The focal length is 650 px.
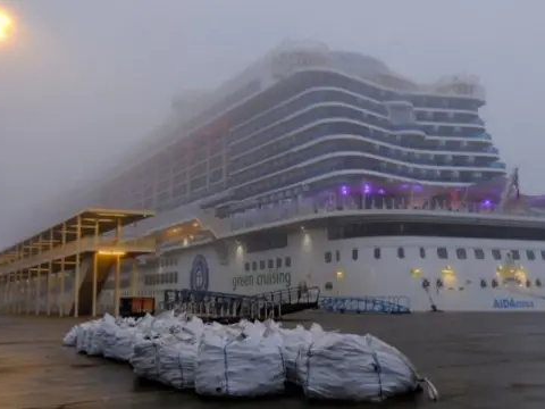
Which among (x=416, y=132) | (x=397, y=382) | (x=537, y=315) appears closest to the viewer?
(x=397, y=382)

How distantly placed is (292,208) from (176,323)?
37433 millimetres

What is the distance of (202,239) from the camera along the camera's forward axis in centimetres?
5696

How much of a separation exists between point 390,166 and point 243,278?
14780 millimetres

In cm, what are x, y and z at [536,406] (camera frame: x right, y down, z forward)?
(255, 195, 623)

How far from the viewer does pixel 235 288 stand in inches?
2109

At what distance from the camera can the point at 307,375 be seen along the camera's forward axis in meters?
6.91

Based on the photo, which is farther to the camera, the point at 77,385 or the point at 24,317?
the point at 24,317

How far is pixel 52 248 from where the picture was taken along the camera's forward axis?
4203cm

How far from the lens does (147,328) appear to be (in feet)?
33.4

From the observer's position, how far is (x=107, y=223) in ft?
114

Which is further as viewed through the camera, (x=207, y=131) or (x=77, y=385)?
(x=207, y=131)

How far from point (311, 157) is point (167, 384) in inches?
1712

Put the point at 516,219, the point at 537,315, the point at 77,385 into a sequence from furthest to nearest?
the point at 516,219 → the point at 537,315 → the point at 77,385

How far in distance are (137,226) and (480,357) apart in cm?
6157

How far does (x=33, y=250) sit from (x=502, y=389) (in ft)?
155

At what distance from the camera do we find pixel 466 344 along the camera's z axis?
13.8 m

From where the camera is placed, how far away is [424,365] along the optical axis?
990cm

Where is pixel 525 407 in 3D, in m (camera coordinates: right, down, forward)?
(2.42, 1.94, 6.18)

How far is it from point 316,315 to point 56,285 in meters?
27.8

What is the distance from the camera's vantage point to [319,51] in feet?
194

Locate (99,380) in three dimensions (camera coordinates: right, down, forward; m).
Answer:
(-2.32, 2.35, 8.69)

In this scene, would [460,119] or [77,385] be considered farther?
[460,119]
